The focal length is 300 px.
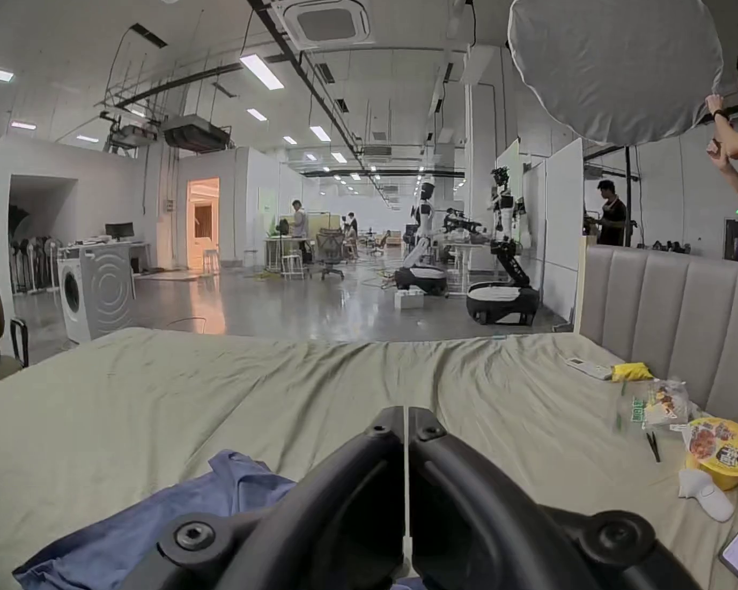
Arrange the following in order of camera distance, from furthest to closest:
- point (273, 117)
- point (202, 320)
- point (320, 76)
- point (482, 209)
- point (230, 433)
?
point (273, 117), point (320, 76), point (482, 209), point (202, 320), point (230, 433)

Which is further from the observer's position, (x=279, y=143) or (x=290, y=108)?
(x=279, y=143)

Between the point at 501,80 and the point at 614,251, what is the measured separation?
21.090ft

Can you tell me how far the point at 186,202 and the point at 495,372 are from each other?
821.6 cm

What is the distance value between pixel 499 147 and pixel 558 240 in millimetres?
3651

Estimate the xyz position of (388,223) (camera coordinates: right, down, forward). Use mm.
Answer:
(433, -1683, 7050)

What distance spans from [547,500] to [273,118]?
28.568 feet

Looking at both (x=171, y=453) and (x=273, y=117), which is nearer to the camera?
(x=171, y=453)

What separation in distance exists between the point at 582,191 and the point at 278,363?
2654mm

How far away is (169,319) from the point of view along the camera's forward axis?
3104mm

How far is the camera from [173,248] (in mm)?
6805

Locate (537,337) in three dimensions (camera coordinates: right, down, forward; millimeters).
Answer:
(623, 165, 1010)

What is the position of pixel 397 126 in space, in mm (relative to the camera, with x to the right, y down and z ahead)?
(669, -4572, 7431)

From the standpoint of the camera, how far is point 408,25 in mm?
4247

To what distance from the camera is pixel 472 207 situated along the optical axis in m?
5.638

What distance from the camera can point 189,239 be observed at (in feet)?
22.334

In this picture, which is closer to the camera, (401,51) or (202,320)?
(202,320)

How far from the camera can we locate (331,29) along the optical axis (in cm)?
258.6

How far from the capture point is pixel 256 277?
5.856 metres

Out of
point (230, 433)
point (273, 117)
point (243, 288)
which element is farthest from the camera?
point (273, 117)

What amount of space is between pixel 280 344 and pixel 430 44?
672.8 centimetres

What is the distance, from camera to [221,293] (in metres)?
4.541

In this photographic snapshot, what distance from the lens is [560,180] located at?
254.3 cm
